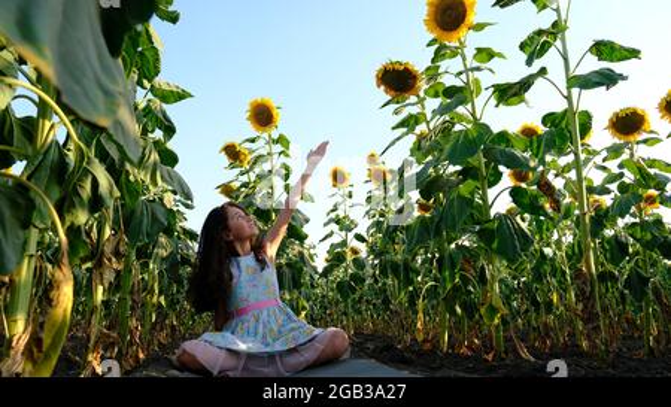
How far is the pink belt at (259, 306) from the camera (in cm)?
326.8
